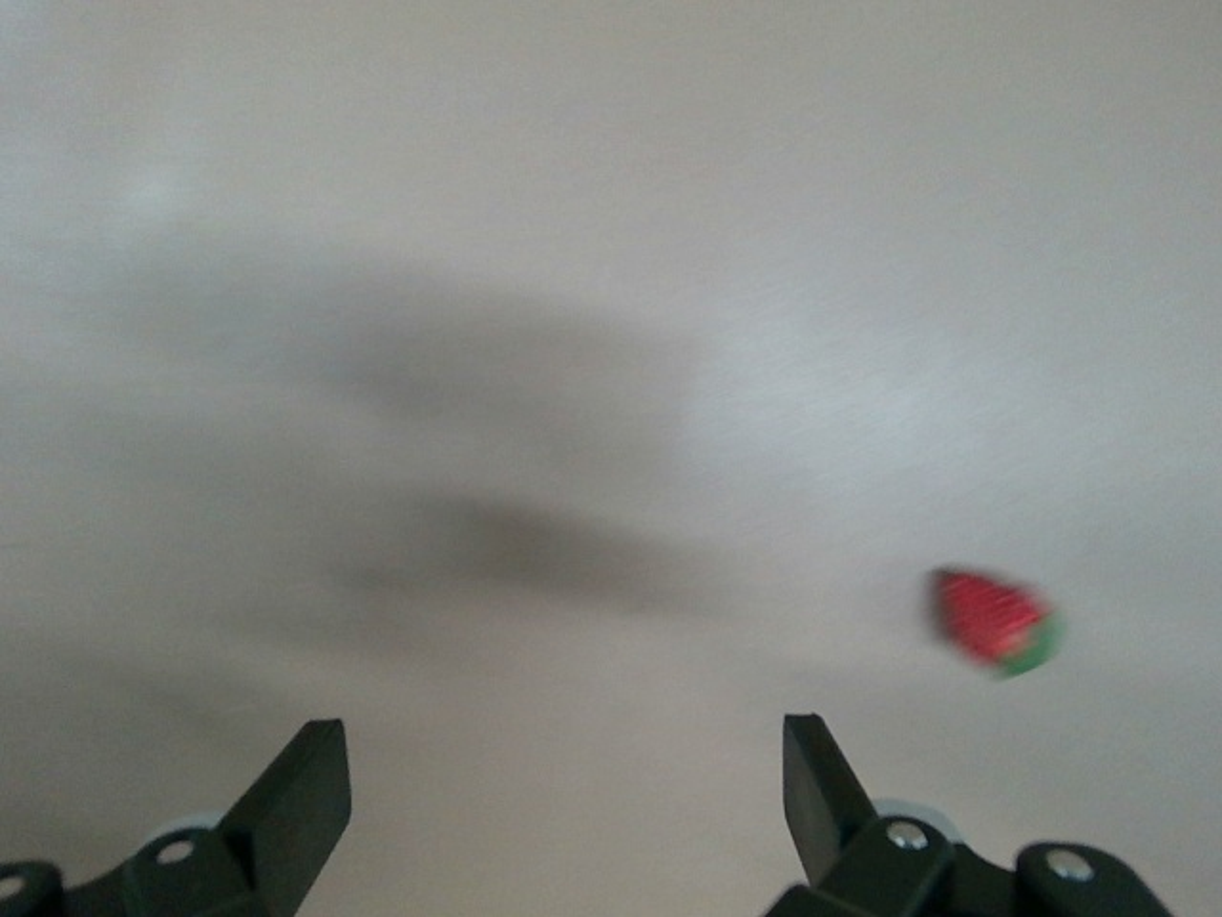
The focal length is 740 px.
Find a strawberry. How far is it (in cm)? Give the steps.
Position in the image: (1003, 621)
Edge pixels: (938, 607), (1057, 642)
Apparent span = √((1057 - 938)² + (642 - 607)²) = 124 px
Real span ≈ 4.3 cm
Depth = focal length · real span / apparent span = 740 · 4.3 / 124 = 25.7 cm
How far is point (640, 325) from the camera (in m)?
0.260
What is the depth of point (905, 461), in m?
0.262
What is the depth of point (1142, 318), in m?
0.253
